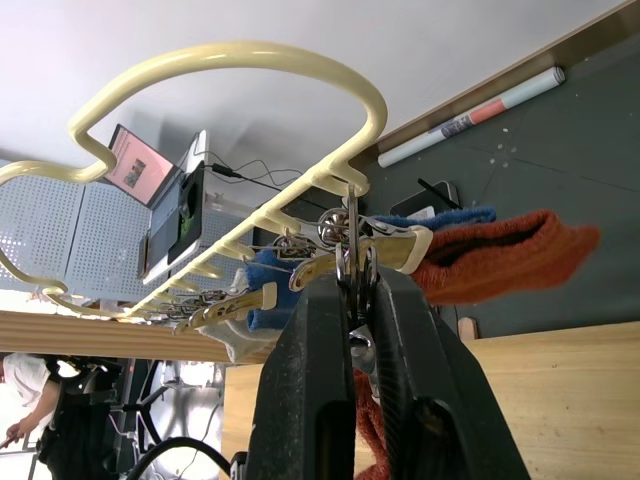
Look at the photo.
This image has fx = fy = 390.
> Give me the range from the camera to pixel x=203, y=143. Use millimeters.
1080 millimeters.
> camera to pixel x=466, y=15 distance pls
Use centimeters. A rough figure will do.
The depth is 84 centimeters.
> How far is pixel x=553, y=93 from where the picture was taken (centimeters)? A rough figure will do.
Roughly 97 centimeters.
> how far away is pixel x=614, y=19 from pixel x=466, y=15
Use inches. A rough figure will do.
Approximately 13 inches.
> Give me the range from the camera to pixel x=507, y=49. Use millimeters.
The camera is 924 millimeters from pixel x=507, y=49.
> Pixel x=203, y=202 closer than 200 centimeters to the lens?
yep
